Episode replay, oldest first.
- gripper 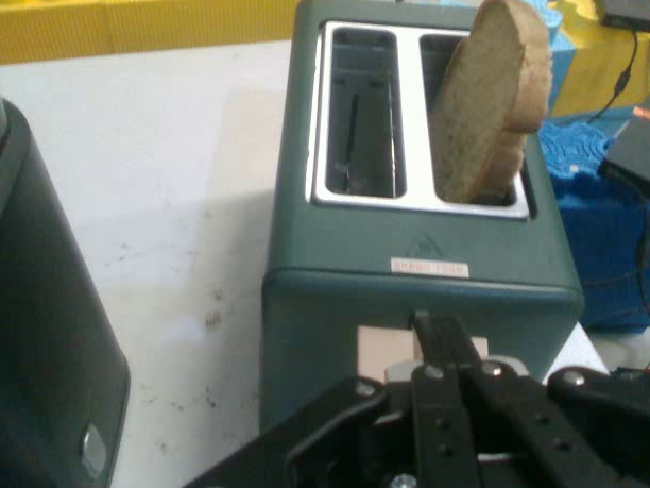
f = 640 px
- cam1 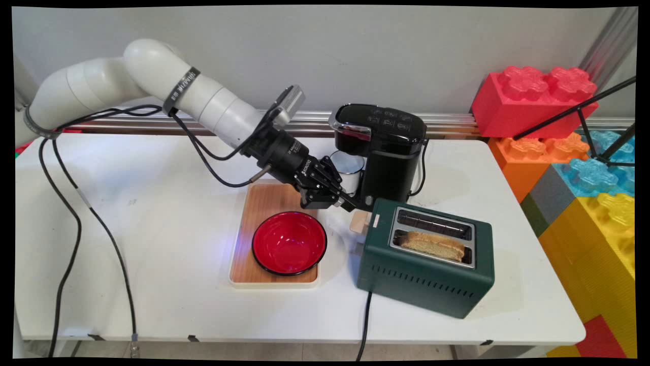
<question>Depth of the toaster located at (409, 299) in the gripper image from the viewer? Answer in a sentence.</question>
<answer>The depth is 9.8 inches.</answer>
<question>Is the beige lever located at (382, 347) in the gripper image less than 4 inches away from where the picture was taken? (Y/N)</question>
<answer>N.</answer>
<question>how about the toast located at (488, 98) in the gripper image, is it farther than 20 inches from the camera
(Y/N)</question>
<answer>N.</answer>
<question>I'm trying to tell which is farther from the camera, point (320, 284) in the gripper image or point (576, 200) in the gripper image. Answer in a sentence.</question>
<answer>That would be point (576, 200) in the gripper image.</answer>
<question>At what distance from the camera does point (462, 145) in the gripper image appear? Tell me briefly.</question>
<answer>12.5 inches or so.</answer>
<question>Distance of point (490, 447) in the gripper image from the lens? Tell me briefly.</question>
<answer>Maybe 5.2 inches.</answer>
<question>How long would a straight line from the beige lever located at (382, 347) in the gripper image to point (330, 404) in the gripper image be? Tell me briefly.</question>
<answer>Roughly 4.7 inches in a straight line.</answer>
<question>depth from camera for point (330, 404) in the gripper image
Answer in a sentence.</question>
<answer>It's about 5.2 inches away.</answer>
